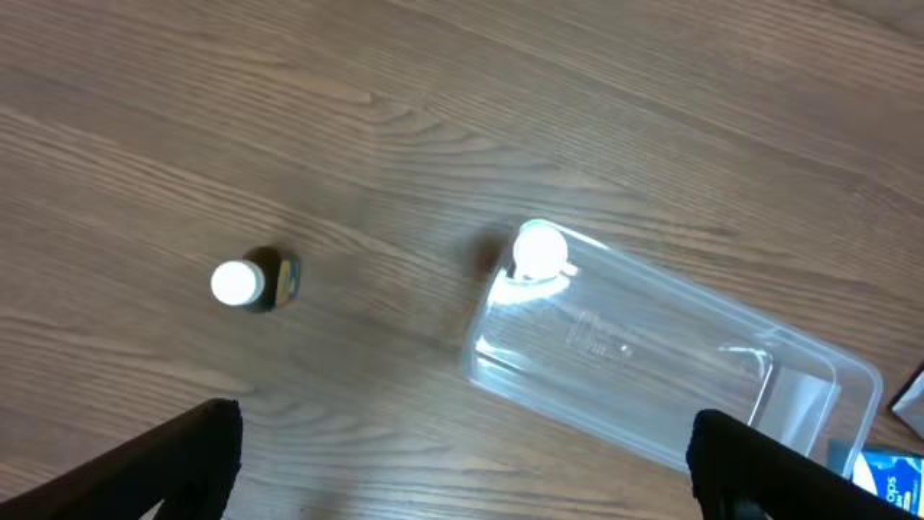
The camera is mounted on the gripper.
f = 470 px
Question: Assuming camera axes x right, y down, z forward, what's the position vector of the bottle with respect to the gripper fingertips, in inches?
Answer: (-5.5, -0.8, 8.5)

